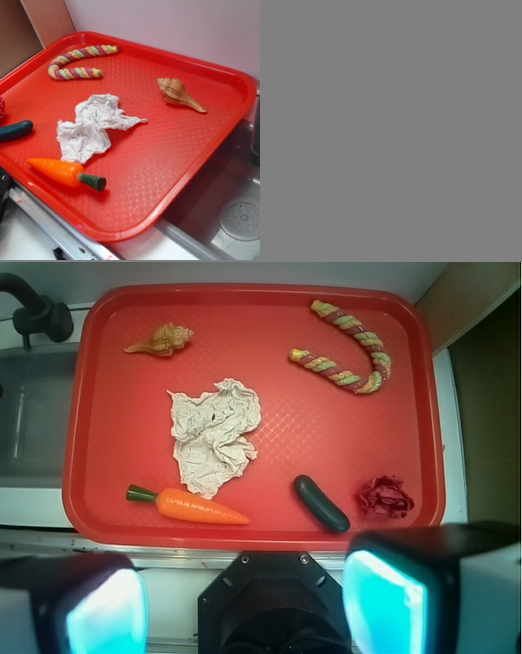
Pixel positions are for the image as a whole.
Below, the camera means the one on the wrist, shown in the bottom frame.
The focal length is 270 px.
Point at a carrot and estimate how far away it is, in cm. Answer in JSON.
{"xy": [201, 504], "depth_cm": 27.6}
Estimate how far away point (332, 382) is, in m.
0.300
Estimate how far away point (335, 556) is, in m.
0.277
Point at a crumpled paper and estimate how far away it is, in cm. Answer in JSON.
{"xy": [212, 435], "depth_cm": 27.4}
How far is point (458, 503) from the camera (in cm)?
29.4
